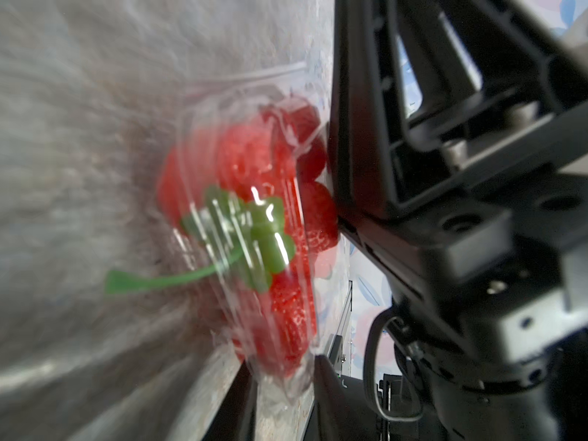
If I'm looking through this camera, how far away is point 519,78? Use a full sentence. Point 519,78 is at a depth of 0.068 m.
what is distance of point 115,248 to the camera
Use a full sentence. By my estimate, point 115,248 is 0.061 m from the camera.
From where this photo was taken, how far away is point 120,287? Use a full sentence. Looking through the camera, point 120,287 is about 0.063 m away.
